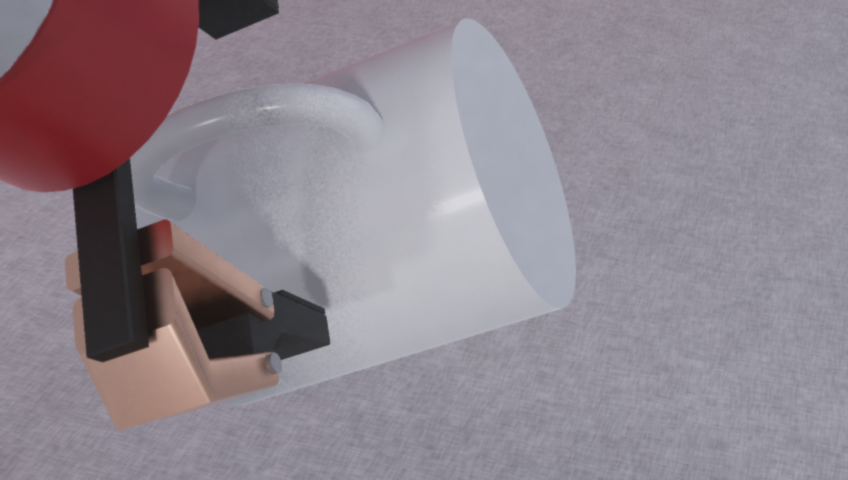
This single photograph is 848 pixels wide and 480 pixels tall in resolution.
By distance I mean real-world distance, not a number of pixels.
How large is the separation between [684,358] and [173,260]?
1.532 metres

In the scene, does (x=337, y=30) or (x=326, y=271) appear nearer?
(x=326, y=271)

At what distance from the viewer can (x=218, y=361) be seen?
26.3 centimetres

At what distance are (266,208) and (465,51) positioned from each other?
6.7 centimetres

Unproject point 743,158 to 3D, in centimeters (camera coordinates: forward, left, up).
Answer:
(221.1, -53.7, 13.7)

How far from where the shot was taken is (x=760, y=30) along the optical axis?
2.685m

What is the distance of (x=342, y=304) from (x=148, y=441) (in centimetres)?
130.6

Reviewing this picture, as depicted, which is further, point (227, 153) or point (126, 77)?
point (227, 153)

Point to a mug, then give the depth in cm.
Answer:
(375, 198), 33.4 cm

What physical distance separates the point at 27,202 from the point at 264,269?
1.844 meters

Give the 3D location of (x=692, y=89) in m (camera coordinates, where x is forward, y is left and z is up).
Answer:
(2.445, -0.499, 0.280)

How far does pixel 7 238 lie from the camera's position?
6.558 feet

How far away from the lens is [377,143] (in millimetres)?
334

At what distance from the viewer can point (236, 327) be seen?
0.936ft

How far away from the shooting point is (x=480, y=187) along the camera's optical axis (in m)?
0.325

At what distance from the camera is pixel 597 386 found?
168.3cm

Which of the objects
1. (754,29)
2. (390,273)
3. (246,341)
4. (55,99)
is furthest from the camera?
(754,29)

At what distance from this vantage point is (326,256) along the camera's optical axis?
13.42 inches
